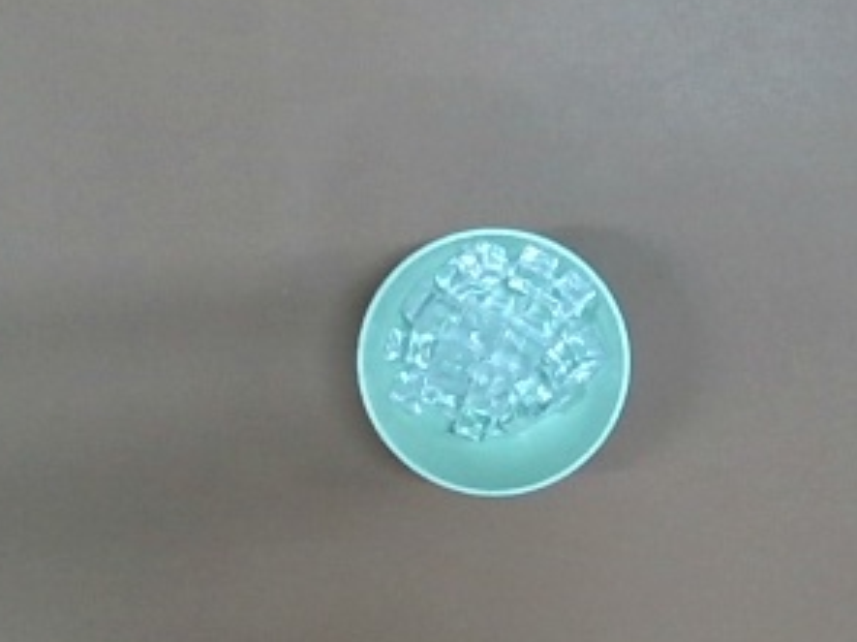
Question: Depth to the green bowl, please. (in m) Return JSON.
Answer: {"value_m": 0.578}

Question: From this photo, how wide is the green bowl (m)? Return JSON.
Answer: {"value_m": 0.135}

